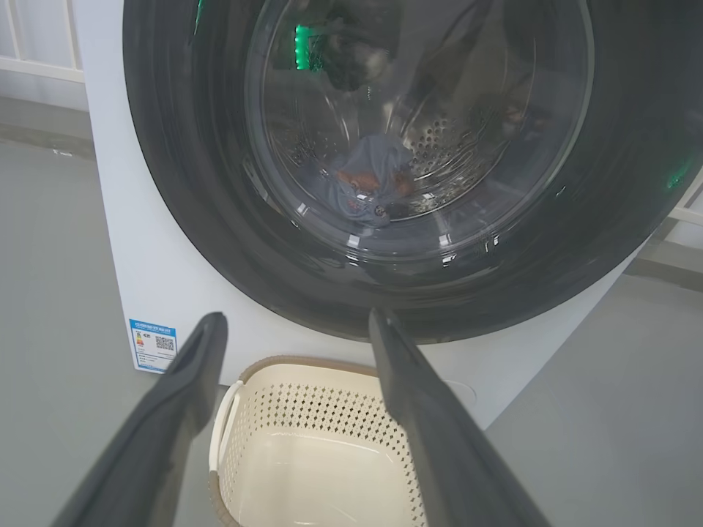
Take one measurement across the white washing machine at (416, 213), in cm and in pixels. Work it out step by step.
Actual span ≈ 53.6 cm
Opposite edges: (106, 213), (666, 213)
Span in pixels = 666 − 106 = 560 px
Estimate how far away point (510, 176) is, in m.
0.341
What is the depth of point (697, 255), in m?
1.196
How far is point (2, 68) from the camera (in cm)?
99.8
